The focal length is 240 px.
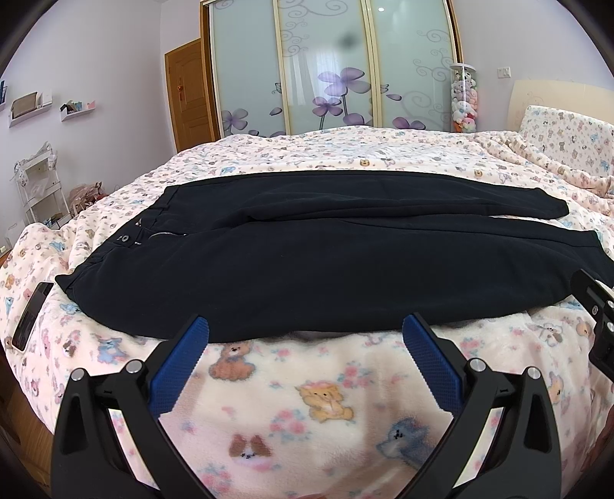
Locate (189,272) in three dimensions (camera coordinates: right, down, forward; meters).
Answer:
(-0.123, 0.022, 0.224)

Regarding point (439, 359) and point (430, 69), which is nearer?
point (439, 359)

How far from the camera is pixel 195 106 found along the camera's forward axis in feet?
7.896

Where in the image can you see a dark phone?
(33, 315)

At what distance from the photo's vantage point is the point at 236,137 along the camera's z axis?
1156 millimetres

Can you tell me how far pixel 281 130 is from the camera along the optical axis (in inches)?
81.40

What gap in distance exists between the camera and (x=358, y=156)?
0.643 meters

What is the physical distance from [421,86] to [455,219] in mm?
2161

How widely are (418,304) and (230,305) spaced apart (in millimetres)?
148

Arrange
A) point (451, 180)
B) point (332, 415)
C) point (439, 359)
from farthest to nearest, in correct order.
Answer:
1. point (451, 180)
2. point (332, 415)
3. point (439, 359)

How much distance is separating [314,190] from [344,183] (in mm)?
62

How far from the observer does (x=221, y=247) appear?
0.259 metres

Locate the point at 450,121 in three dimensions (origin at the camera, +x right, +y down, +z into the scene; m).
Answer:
(1.394, -1.257, 1.711)

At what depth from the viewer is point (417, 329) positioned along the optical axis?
93mm

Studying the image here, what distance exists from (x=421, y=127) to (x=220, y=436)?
7.967ft

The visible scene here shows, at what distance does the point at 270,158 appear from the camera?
0.744 meters

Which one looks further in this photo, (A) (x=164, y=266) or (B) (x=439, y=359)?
(A) (x=164, y=266)

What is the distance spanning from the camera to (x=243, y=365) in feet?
0.441
